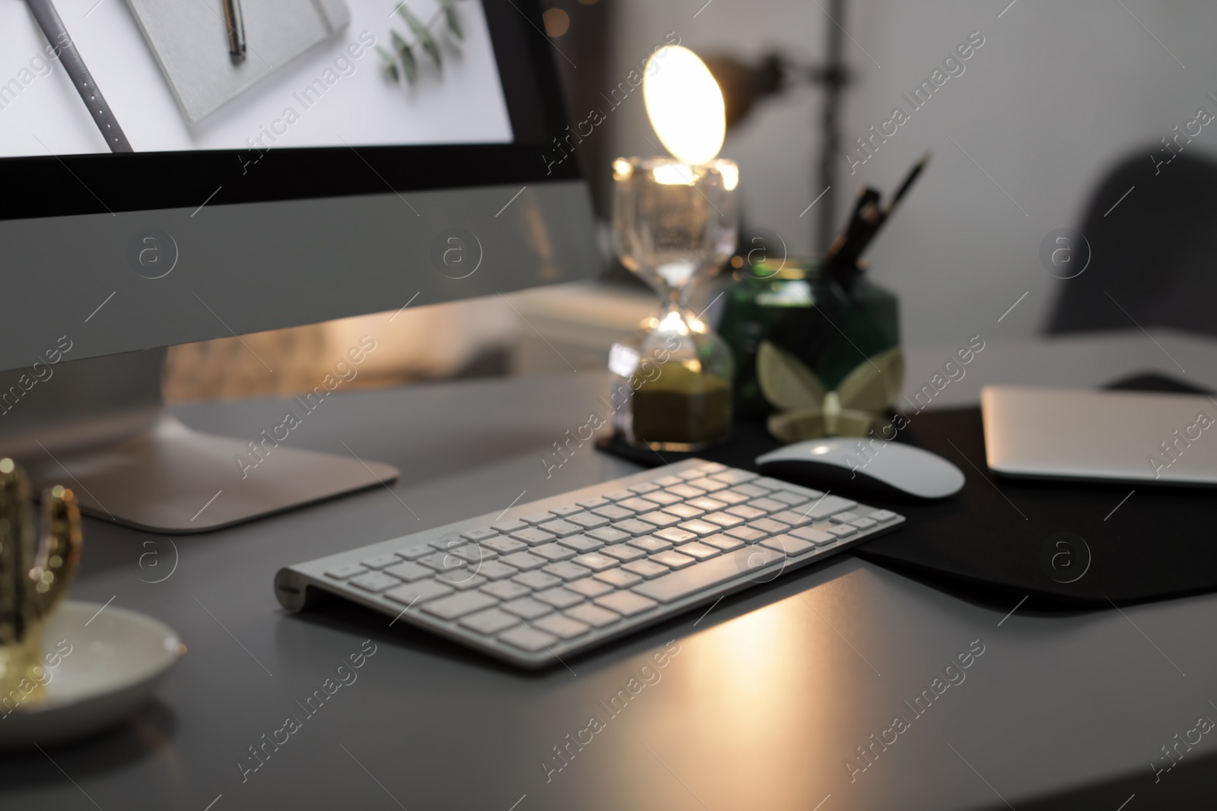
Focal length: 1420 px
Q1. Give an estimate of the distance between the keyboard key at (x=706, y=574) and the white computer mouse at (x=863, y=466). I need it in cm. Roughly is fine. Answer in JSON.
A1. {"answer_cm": 15}

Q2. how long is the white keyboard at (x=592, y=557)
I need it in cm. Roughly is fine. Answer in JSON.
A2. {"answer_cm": 28}

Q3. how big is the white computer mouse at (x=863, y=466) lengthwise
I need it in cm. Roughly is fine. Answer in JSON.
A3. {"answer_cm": 11}

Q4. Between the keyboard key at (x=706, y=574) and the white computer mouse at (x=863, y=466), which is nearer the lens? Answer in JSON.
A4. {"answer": "keyboard key"}

